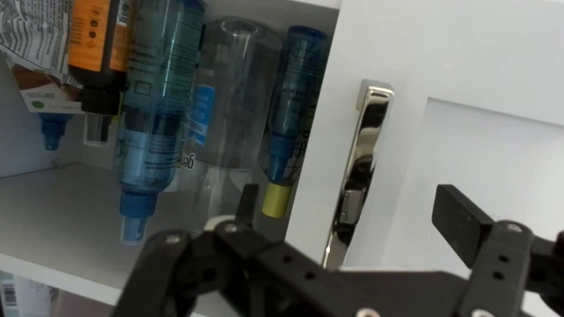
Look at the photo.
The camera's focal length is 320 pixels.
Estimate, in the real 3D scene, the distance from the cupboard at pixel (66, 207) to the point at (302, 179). 0.331 m
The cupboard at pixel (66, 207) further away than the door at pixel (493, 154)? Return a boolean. true
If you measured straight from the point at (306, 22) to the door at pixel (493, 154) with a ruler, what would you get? 0.151 m
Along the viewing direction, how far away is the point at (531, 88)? 0.166 m
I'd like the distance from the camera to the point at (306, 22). 0.236 m
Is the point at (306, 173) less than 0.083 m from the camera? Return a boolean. false
